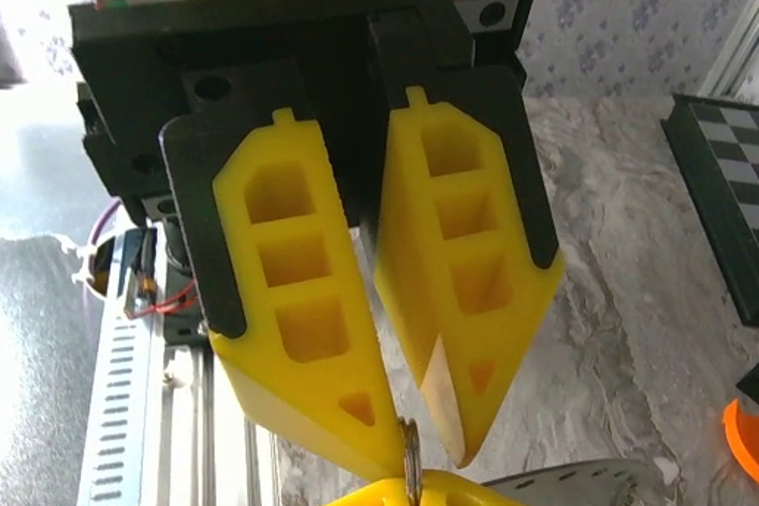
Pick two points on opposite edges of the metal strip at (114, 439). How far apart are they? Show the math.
Actual span ≈ 3.8 cm
Edges: (87, 436), (141, 443)
Span in the image = √((141 - 87)² + (443 - 436)²) = 54 px
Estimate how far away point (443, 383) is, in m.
0.105
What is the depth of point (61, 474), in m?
0.389
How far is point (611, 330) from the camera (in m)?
0.526
